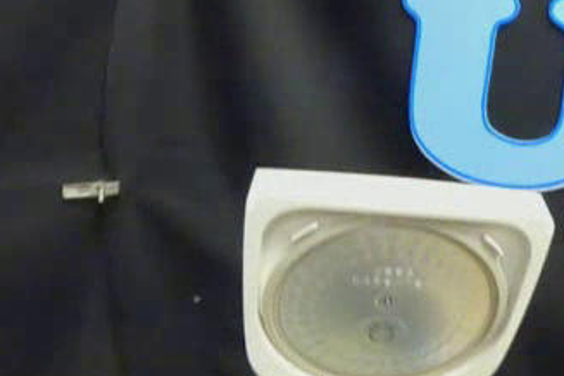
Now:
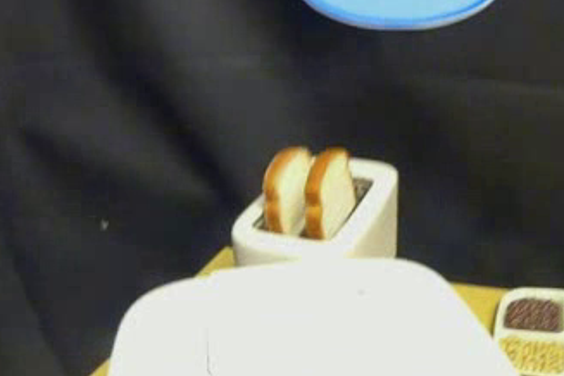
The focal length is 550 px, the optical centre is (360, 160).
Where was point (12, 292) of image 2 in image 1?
[94, 339]
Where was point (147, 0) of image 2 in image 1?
[282, 119]
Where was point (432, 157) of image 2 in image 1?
hidden
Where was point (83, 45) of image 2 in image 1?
[214, 144]
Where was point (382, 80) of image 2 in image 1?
hidden
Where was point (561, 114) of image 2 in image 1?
out of view
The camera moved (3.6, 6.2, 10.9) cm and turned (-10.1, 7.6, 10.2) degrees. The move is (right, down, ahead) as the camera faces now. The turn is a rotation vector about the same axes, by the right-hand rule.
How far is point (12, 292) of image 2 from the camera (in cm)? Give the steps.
Match in image 1: (94, 339)
Lens distortion: too large to triangulate
Depth by eye ~ 76.7 cm
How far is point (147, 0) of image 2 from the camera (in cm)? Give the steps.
Match in image 1: (282, 119)
Lens distortion: too large to triangulate
Depth by eye ~ 66.0 cm
